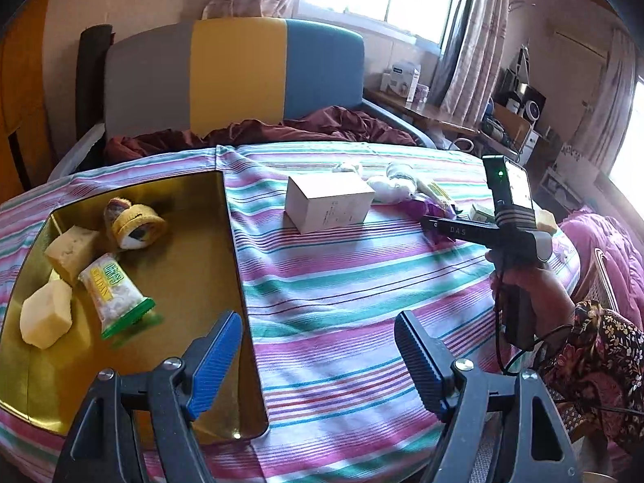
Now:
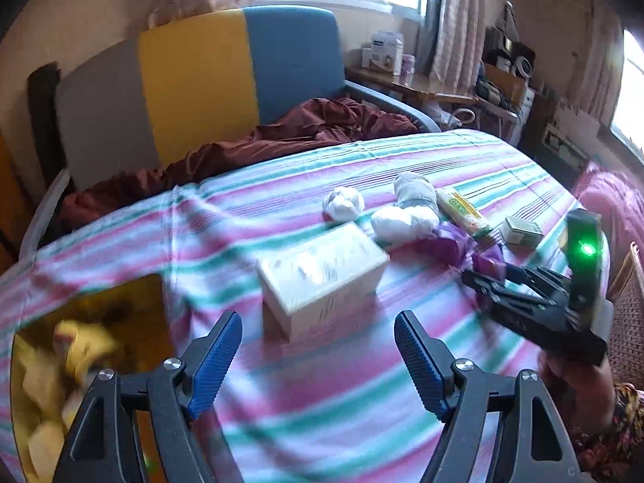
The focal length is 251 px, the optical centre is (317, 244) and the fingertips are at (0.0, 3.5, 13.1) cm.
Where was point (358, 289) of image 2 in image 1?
[352, 210]
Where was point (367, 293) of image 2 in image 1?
[357, 221]
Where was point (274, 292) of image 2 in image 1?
[297, 185]
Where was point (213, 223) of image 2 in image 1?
[251, 167]
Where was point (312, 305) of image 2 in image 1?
[322, 199]
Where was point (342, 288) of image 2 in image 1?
[343, 199]
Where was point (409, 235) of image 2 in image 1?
[392, 196]
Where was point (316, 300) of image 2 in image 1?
[325, 197]
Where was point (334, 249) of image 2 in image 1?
[340, 180]
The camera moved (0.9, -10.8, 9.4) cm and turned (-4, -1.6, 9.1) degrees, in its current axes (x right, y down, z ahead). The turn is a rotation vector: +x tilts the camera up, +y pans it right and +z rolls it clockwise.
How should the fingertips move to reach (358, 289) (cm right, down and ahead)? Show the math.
Match in image 1: (352, 210)
Lens distortion: small
Corrected for the turn = (352, 210) rotated by (4, 1.6, -9.1) degrees = (352, 186)
Shift in y = 186 - 289 = -103 px
Pixels from centre = 186 - 244 = -58 px
Depth = (focal length × move down - pixels from centre × move ahead) / shift = (251 × (-10.8) - (-58) × 9.4) / (-103) = (-2710.8 - (-545.2)) / (-103) = -2165.6 / (-103) = 21.0 cm
Right of the camera = (x - centre x) × depth / focal length = (358 - 317) × 21.0 / 251 = 3.4 cm
Down from the camera = (y - centre y) × depth / focal length = (289 - 244) × 21.0 / 251 = 3.8 cm
From the fingertips = (right, down, depth) - fingertips = (3.4, 3.8, 21.0) - (0.0, 3.5, 13.1) = (3.4, 0.3, 7.9) cm
Between the fingers? no
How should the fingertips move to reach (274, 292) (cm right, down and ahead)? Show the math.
Match in image 1: (297, 185)
Lens distortion: small
Corrected for the turn = (297, 185) rotated by (4, 1.6, -9.1) degrees = (293, 170)
Shift in y = 170 - 292 = -122 px
Pixels from centre = 170 - 244 = -74 px
Depth = (focal length × move down - pixels from centre × move ahead) / shift = (251 × (-10.8) - (-74) × 9.4) / (-122) = (-2710.8 - (-695.6)) / (-122) = -2015.2 / (-122) = 16.5 cm
Right of the camera = (x - centre x) × depth / focal length = (274 - 317) × 16.5 / 251 = -2.8 cm
Down from the camera = (y - centre y) × depth / focal length = (292 - 244) × 16.5 / 251 = 3.2 cm
From the fingertips = (right, down, depth) - fingertips = (-2.8, 3.2, 16.5) - (0.0, 3.5, 13.1) = (-2.8, -0.3, 3.4) cm
Between the fingers? no
